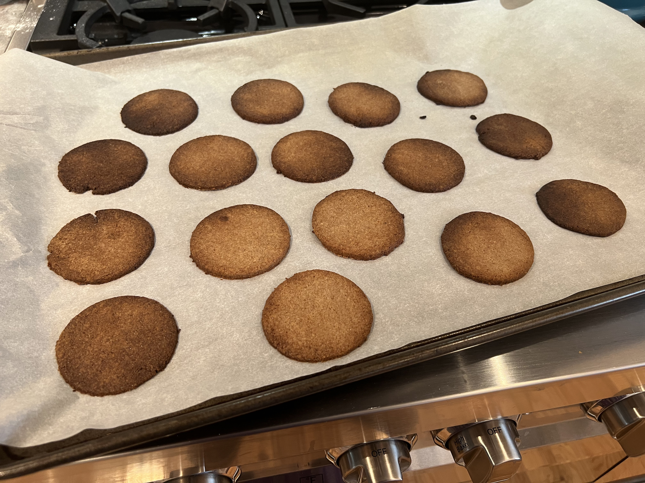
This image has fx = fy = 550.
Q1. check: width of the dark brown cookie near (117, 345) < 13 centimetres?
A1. Yes

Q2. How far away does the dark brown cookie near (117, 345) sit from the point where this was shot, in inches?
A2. 11.8

